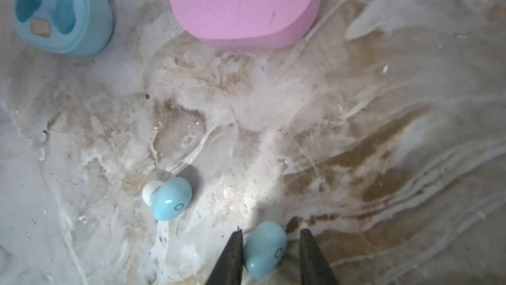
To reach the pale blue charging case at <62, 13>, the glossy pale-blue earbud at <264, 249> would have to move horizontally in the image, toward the left.
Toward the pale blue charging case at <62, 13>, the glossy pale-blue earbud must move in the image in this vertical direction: up.
